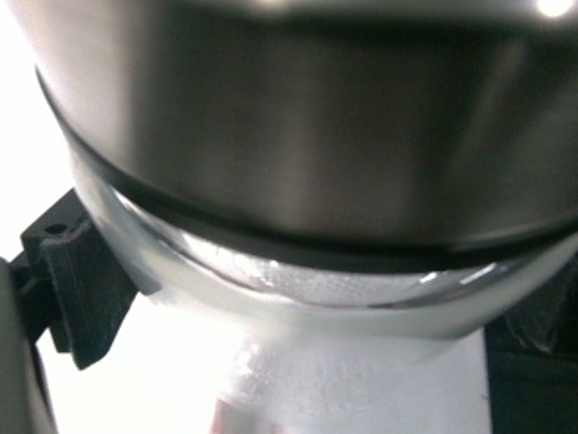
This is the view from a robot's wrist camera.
Question: how far away is the surface at (x=49, y=286) from the camera in this shot
Give it in centimeters.
Answer: roughly 7.4 centimetres

Question: how far away is the surface at (x=441, y=393) from the camera in this shot
Give it in centimeters.
Answer: roughly 16.4 centimetres

Question: how far away is the surface at (x=530, y=360) from the camera in this shot
Give it in centimeters.
Answer: roughly 20.8 centimetres

Question: how far away is the surface at (x=457, y=351) from the camera in this shot
Give it in centimeters.
Answer: roughly 17.4 centimetres

Question: how far away is the surface at (x=168, y=402) from the camera in this shot
Give it in centimeters.
Answer: roughly 15.3 centimetres

Question: how far away is the surface at (x=31, y=243) from the camera in this shot
Give it in centimeters.
Answer: roughly 7.2 centimetres

Question: quick q: the surface at (x=91, y=331) under 10 centimetres from the cam?
Answer: yes

